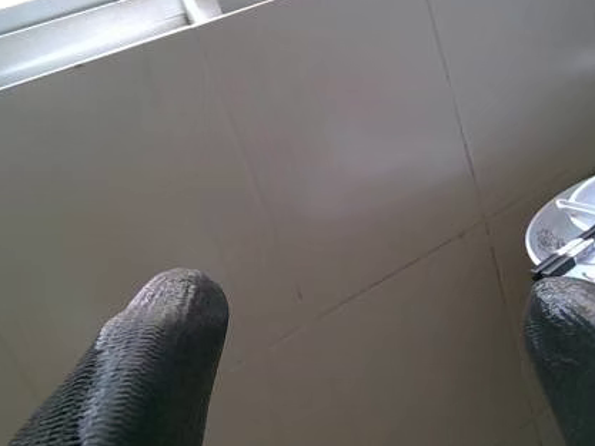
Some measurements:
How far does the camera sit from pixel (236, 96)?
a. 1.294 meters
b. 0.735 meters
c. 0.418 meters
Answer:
c
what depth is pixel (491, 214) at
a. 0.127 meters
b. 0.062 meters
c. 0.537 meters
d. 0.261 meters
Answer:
c
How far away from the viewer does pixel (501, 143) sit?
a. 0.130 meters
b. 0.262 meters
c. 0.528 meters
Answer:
c
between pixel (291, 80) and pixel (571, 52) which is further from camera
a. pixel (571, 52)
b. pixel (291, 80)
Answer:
a
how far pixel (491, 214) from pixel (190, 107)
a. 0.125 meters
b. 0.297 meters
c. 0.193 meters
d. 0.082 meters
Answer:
b
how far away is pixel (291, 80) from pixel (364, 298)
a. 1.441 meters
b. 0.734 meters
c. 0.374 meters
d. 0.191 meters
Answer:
d
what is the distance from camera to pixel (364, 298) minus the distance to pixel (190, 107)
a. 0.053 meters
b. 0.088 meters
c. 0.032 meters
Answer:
b
